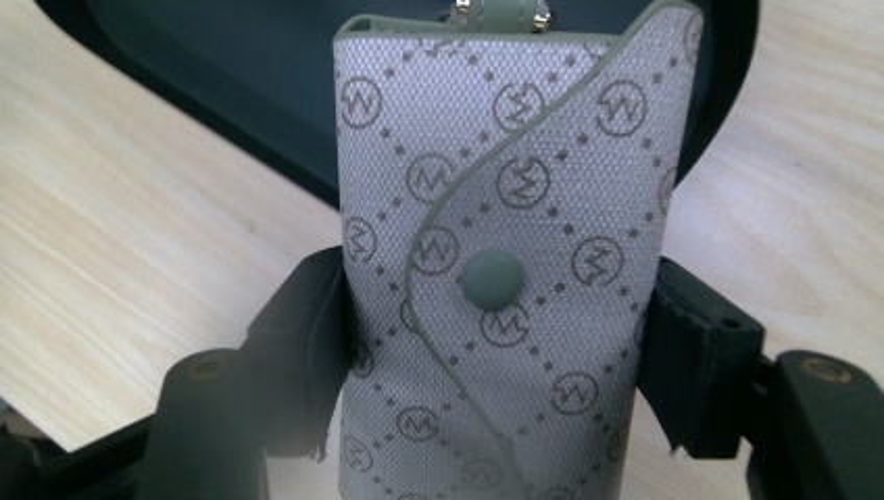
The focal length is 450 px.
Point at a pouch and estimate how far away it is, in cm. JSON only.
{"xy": [511, 271], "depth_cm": 7.5}
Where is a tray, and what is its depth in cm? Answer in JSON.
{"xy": [251, 73], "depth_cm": 19.2}
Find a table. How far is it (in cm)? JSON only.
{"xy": [126, 271], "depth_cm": 21.4}
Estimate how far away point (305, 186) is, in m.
0.185
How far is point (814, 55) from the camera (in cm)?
15.0
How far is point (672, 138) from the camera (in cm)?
7.0
